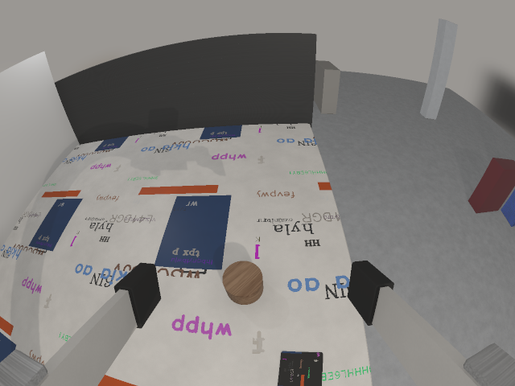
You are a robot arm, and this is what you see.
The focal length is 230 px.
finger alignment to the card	right by 57 millimeters and down by 177 millimeters
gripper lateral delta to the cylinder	left by 13 millimeters
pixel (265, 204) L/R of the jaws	right
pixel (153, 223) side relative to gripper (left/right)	left
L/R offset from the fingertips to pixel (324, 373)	right by 86 millimeters
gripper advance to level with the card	90 millimeters
